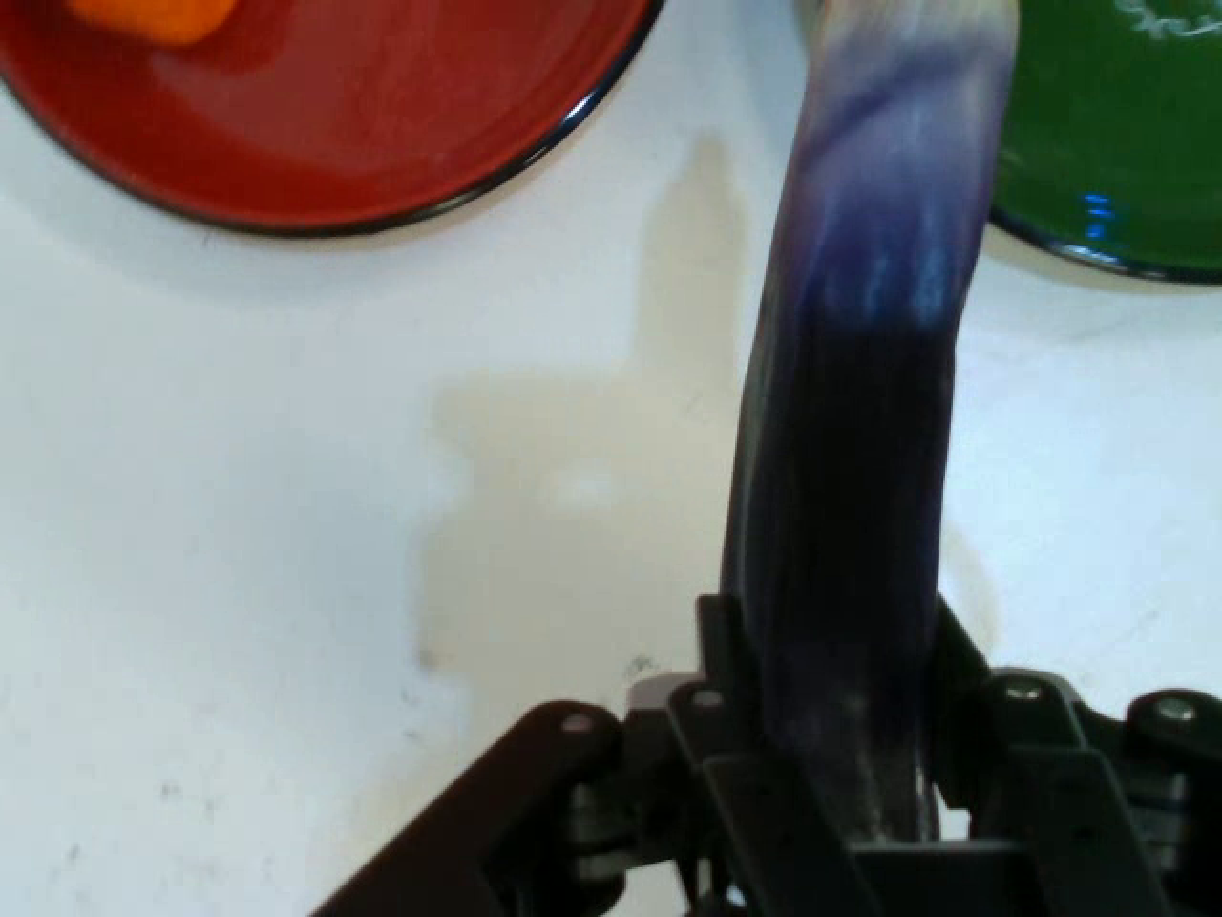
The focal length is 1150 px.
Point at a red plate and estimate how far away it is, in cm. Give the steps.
Position in the image: (382, 134)
Edge pixels: (31, 117), (585, 117)
Size in pixels = 585 - 31 = 554 px
Actual size ≈ 17.5 cm
Distance from the camera = focal length · actual size / size in pixels = 1150 · 17.5 / 554 = 36.3 cm
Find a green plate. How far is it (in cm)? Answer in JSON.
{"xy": [1125, 155], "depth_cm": 35.3}
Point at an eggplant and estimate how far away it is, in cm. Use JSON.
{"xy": [871, 461], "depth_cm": 16.0}
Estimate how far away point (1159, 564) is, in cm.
36.0
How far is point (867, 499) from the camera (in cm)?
16.0
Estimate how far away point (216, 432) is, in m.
0.391
